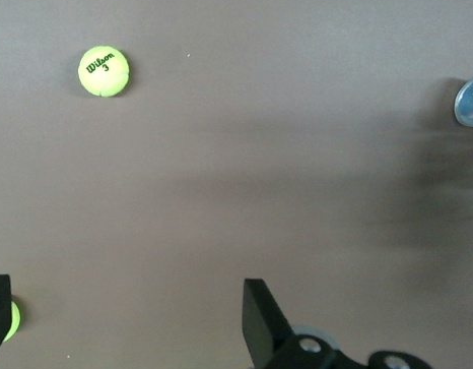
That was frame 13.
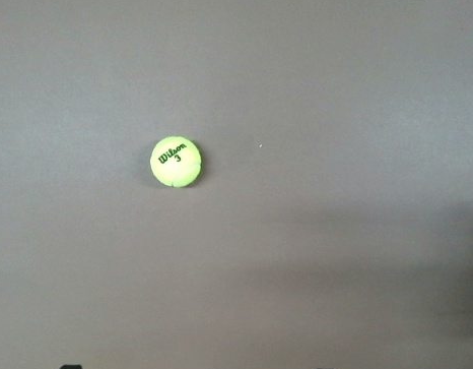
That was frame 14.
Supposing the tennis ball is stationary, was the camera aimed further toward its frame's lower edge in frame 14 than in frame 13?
No

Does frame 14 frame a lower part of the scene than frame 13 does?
No

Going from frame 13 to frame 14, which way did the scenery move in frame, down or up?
Down

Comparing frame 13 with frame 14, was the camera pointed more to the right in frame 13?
Yes

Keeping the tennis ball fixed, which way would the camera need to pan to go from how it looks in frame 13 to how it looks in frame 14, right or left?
Left

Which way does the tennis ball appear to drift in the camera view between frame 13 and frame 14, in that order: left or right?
Right

